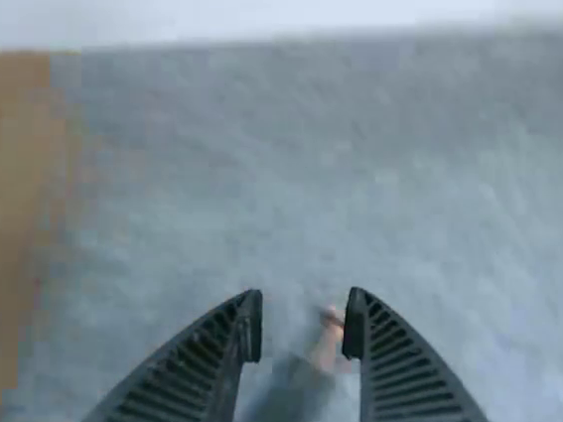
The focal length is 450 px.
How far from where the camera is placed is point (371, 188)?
20.3cm

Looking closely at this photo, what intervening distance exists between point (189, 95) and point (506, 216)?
0.551 ft

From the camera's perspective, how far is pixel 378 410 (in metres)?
0.08

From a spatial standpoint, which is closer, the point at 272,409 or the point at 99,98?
the point at 272,409

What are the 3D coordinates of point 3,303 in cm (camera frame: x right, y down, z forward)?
(-9.9, 3.3, 16.3)

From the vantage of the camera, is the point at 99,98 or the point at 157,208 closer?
the point at 157,208

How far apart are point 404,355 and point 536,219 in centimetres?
13.0

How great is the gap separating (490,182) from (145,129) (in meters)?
0.17

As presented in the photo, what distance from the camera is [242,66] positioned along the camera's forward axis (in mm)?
254

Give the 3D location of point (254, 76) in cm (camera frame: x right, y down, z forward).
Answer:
(-1.5, -7.4, 24.9)

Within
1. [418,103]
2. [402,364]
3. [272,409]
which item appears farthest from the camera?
[418,103]

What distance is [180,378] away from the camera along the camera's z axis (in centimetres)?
9.3

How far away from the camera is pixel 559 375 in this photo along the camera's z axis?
0.507ft

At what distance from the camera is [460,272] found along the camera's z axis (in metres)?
0.18

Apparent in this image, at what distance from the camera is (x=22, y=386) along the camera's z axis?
16.1 centimetres

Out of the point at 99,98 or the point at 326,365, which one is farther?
the point at 99,98

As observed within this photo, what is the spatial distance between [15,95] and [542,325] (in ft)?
0.73

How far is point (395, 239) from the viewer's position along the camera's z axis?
0.616 ft

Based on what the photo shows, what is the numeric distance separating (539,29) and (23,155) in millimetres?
285

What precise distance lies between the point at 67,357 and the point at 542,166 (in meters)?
0.22

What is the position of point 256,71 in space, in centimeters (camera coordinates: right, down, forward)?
(-1.4, -7.7, 25.1)

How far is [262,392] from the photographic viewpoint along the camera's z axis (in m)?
0.16

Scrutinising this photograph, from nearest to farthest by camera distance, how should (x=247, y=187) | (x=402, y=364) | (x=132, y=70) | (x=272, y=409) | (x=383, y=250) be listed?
1. (x=402, y=364)
2. (x=272, y=409)
3. (x=383, y=250)
4. (x=247, y=187)
5. (x=132, y=70)
